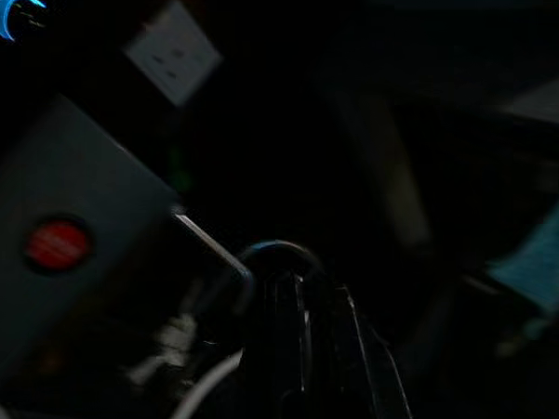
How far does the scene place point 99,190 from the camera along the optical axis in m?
0.273

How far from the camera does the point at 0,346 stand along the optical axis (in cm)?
27.6

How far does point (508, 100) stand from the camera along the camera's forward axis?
1.105 feet

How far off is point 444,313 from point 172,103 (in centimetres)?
72.2

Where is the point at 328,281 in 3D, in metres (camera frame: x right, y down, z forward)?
(0.013, 0.019, 0.095)

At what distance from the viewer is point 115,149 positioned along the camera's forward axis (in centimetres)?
27.1

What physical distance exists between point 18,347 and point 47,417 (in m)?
0.131

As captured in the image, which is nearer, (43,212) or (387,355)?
(387,355)

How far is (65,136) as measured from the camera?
26.7cm

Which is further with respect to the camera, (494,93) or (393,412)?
(494,93)

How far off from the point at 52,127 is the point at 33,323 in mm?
151

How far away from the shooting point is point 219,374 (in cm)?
40.5

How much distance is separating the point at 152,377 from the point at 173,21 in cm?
42.9

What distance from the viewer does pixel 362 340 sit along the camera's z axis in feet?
0.251

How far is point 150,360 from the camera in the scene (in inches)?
18.73

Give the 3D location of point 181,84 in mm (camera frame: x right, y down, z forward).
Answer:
(-108, -138, 410)

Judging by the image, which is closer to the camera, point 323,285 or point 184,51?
point 323,285

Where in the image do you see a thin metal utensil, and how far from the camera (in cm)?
(211,245), 35.5 cm
